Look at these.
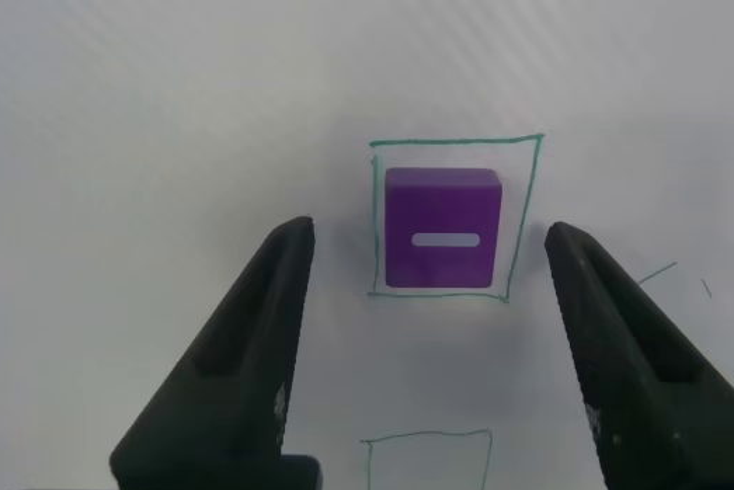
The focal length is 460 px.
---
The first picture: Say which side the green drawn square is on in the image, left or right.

right

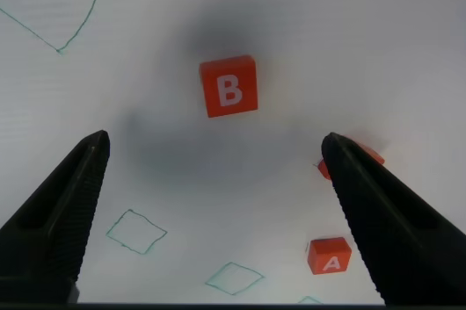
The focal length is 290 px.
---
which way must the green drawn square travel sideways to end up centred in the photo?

right

